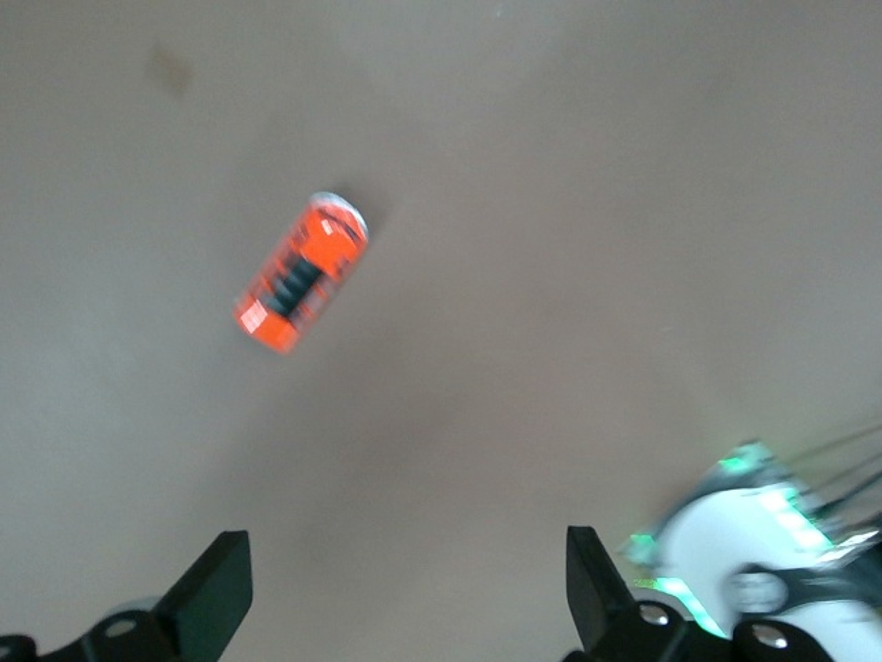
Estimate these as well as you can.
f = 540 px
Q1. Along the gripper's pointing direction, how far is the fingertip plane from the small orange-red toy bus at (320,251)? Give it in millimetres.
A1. Estimated 240 mm.

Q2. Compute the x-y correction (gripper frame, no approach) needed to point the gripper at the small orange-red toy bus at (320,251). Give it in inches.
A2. The gripper should go 3.2 in to the left and 4.1 in up.

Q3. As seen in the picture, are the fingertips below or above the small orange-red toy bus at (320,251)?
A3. In the picture, the fingertips are below the small orange-red toy bus at (320,251).

